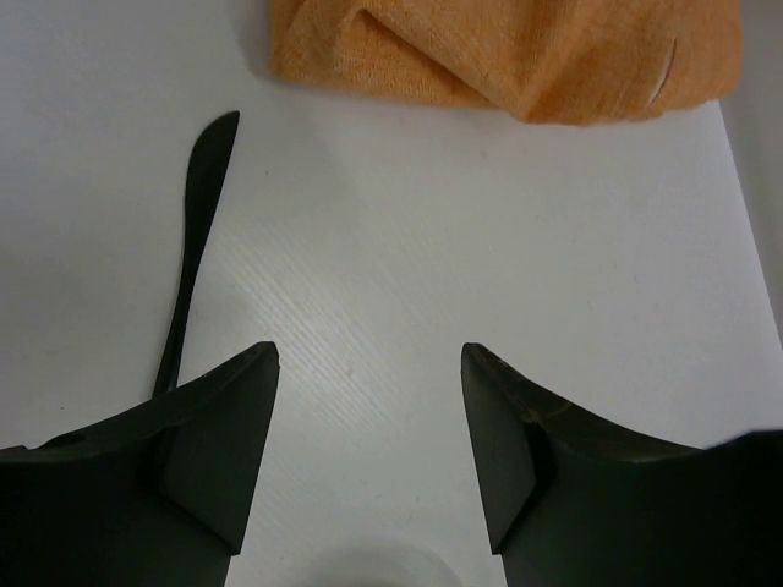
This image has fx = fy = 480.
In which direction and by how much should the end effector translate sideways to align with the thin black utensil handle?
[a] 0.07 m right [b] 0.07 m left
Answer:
[b]
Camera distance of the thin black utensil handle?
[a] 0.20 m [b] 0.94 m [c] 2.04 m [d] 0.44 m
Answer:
[a]
